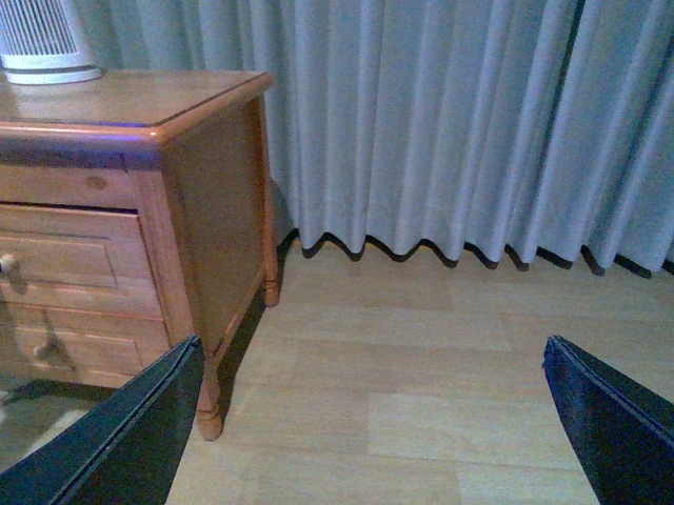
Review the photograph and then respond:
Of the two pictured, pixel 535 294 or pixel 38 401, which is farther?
pixel 535 294

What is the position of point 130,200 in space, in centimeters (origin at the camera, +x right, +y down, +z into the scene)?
(-22.5, -6.2, 45.2)

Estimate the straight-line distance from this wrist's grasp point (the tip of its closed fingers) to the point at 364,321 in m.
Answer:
0.85

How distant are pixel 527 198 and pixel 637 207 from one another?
0.939 ft

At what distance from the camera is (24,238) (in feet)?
1.60

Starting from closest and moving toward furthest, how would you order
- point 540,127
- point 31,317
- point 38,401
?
point 31,317
point 38,401
point 540,127

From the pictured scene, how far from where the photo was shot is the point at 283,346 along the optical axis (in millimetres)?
863

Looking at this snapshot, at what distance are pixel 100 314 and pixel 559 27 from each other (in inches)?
36.18

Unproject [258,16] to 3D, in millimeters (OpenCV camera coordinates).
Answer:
(-156, -479, 824)

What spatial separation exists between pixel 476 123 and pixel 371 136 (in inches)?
9.08

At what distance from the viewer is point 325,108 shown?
0.95 m

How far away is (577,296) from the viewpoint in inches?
40.49

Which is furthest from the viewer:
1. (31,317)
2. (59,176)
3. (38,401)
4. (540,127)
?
(540,127)

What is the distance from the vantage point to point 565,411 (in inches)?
3.70

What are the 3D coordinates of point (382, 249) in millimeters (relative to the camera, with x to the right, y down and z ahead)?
(131, -22, 1213)

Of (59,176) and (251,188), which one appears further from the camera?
(251,188)

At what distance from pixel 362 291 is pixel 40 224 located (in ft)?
2.32

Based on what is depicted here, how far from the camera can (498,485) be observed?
0.61 meters

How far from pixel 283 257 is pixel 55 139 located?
2.547 ft

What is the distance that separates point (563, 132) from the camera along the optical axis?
0.90 m

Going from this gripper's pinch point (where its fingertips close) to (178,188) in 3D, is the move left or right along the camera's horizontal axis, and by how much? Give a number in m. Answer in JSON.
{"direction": "left", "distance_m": 0.187}

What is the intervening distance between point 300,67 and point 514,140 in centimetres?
49.4

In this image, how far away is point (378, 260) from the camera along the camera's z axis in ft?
3.81

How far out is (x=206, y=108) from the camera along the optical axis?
0.51 metres

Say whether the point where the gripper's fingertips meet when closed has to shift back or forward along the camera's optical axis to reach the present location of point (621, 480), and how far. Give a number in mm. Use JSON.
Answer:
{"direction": "back", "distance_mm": 23}

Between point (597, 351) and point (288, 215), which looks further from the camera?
point (288, 215)

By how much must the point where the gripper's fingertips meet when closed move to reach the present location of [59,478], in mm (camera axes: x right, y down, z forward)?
(-47, 9, -41)
